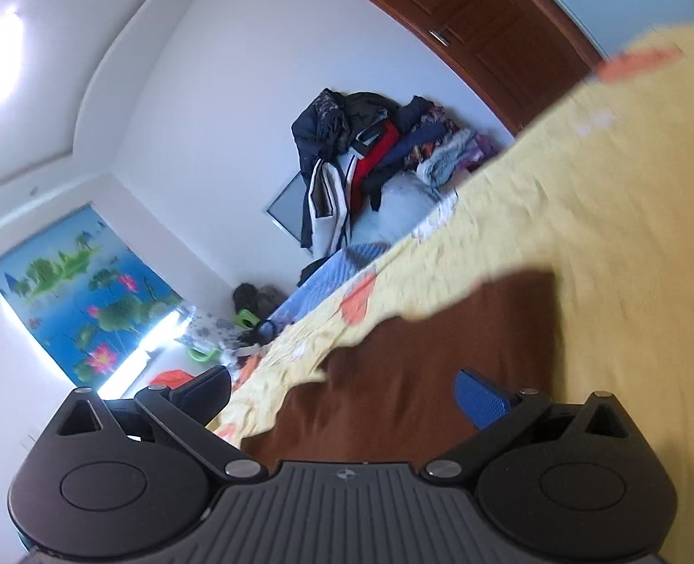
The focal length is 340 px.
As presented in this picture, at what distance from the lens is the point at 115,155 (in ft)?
9.147

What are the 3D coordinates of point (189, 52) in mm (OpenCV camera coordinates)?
(-1285, -1891, 2108)

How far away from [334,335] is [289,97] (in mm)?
2174

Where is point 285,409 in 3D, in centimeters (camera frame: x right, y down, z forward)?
(-8.0, 16.5, 42.0)

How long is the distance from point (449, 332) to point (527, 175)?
0.241 meters

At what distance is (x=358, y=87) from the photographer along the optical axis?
202.2cm

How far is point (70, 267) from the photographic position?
2.062 metres

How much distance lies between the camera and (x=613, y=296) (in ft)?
0.524

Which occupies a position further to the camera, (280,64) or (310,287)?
(280,64)

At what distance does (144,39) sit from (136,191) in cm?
154.2

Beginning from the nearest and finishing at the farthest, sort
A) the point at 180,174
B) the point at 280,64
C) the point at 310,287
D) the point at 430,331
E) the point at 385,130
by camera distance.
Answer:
the point at 430,331
the point at 310,287
the point at 385,130
the point at 280,64
the point at 180,174

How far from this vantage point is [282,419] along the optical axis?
0.411 meters

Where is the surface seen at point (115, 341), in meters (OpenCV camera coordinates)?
(-1.686, 0.426, 2.052)

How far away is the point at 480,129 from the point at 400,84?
1.941 feet

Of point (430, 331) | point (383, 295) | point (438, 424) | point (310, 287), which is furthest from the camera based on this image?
point (310, 287)

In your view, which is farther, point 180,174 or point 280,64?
point 180,174

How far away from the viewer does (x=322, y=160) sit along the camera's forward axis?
1865 millimetres

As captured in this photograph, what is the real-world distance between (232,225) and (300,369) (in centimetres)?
250.8

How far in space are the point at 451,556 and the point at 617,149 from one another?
351 millimetres

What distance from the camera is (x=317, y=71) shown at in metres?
2.020

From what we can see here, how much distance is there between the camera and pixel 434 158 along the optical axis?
1.755 meters

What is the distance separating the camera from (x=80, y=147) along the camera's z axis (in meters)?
2.263
